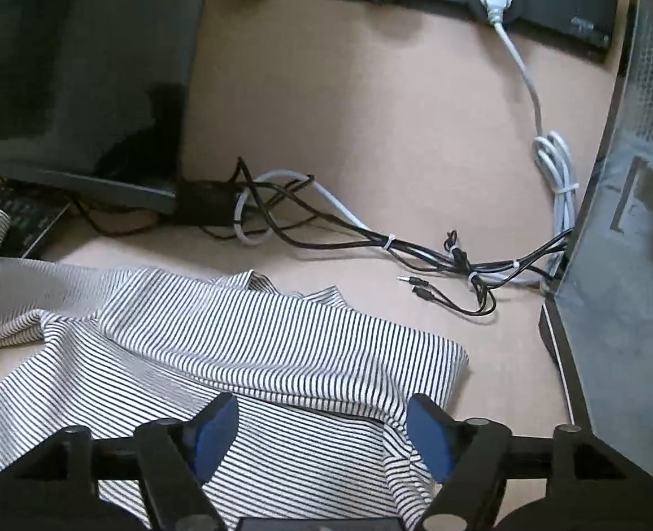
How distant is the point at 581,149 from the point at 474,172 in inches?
4.97

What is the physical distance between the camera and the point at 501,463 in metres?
0.07

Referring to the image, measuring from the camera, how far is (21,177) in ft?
1.16

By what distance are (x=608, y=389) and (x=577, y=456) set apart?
0.22 metres

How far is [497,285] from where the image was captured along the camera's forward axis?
0.42m

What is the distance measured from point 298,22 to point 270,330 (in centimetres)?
35.4

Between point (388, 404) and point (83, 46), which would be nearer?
point (388, 404)

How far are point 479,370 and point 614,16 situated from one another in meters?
0.39

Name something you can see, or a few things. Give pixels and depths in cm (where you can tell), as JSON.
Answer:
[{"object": "black-and-white striped shirt", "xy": [226, 338], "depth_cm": 27.9}, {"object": "white power cord", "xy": [536, 117]}]

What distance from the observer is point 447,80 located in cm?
41.5

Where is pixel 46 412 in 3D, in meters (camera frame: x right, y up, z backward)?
(-0.177, -0.088, -0.213)

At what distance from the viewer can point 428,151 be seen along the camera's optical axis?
45.6 cm

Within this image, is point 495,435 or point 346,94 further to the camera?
point 346,94

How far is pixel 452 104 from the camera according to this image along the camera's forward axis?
0.43m

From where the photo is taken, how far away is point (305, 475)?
8.53 inches

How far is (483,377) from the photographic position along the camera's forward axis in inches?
12.91

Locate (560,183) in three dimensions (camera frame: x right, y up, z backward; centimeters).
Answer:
(24.4, 9.1, -39.2)

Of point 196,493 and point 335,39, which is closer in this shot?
point 196,493
